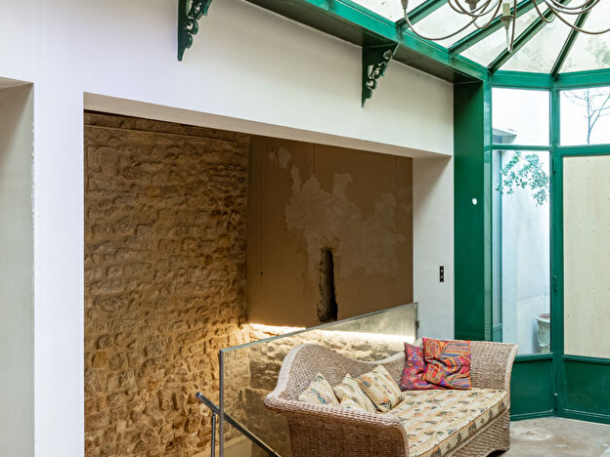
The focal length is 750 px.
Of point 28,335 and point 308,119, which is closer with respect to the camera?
point 28,335

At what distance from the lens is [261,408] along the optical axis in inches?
161

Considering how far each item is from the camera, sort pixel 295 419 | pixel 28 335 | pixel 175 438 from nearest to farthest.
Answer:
pixel 28 335 < pixel 295 419 < pixel 175 438

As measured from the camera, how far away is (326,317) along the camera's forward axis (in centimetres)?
718

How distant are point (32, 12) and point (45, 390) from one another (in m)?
1.28

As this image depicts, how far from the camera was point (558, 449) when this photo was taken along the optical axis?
4998mm

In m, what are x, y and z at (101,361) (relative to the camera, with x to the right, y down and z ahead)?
(-1.66, 1.08, 6.13)

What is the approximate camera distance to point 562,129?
226 inches

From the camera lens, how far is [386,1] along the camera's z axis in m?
4.12

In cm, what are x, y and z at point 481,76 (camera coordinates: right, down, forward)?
(132, -114, 554)

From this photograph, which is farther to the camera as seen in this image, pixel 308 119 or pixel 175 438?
pixel 175 438

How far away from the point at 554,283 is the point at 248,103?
10.7ft

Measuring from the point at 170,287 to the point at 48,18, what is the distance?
14.5 feet

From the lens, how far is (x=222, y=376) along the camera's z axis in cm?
387

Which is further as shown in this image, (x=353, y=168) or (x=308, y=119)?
(x=353, y=168)

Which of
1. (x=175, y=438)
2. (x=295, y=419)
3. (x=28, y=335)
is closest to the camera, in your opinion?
(x=28, y=335)

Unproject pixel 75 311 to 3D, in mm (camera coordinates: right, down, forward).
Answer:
(-814, 293, 2676)

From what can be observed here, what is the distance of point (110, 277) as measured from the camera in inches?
246

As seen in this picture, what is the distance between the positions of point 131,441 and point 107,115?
109 inches

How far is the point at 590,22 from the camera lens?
5.08 meters

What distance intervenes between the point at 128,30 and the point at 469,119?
343 cm

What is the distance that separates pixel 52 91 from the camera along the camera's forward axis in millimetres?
2596

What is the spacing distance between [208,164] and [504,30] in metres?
3.17
